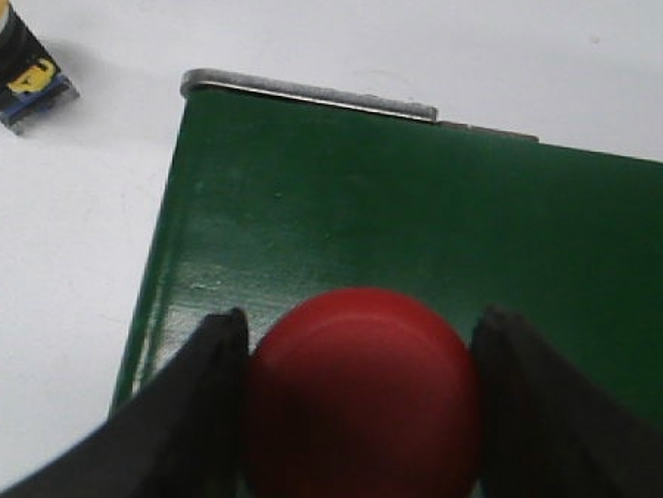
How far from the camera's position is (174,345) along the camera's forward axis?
0.21 m

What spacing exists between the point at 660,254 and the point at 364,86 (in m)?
0.14

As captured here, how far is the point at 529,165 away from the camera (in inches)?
8.75

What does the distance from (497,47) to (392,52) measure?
0.05 meters

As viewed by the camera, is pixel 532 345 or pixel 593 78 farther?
pixel 593 78

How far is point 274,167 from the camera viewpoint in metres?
0.22

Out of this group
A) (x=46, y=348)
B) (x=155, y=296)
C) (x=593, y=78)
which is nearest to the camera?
(x=155, y=296)

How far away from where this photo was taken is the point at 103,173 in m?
0.29

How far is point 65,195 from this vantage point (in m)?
0.29

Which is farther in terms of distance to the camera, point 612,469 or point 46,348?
point 46,348

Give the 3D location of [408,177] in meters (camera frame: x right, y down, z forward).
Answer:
(0.024, -0.022, 0.220)

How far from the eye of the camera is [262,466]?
0.377 ft

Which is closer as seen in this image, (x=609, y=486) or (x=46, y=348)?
(x=609, y=486)

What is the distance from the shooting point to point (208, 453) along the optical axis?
0.10m

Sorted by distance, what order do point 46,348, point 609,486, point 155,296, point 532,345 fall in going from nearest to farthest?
point 609,486 < point 532,345 < point 155,296 < point 46,348

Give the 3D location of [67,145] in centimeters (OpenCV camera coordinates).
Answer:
(-10.5, -4.2, 29.1)

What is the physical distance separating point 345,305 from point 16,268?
202 mm

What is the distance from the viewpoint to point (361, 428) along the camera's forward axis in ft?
0.37

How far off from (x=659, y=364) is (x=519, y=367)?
0.13 m

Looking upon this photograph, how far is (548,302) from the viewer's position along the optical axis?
21.4 centimetres

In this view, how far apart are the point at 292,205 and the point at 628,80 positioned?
175 millimetres

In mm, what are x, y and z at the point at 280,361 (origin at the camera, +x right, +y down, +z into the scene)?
(-8, 18, 116)

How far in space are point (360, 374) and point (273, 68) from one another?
0.694 ft
